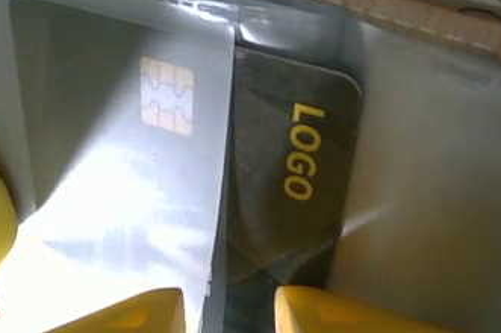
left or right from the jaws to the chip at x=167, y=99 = left
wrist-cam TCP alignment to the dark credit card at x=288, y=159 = right: 0.3 inches; up: 1.1 inches
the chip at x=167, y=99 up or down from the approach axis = up
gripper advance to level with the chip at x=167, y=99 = 0.5 inches
